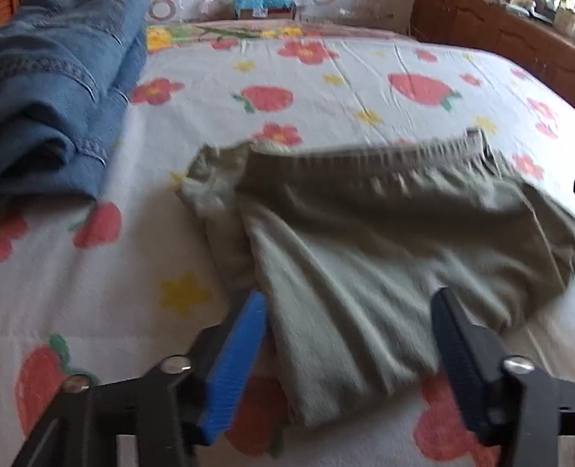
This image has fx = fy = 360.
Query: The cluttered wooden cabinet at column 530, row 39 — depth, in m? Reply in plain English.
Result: The cluttered wooden cabinet at column 530, row 39 sits about 0.980 m away.
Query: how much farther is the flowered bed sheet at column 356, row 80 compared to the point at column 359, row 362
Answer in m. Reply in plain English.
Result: It's 0.164 m farther away.
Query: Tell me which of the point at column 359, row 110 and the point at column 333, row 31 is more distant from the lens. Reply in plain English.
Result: That's the point at column 333, row 31.
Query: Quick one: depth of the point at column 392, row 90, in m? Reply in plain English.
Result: Looks like 0.273 m.
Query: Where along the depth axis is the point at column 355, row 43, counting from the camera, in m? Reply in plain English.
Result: About 0.341 m.
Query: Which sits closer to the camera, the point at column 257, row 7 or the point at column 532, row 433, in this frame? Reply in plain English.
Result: Should be the point at column 532, row 433.
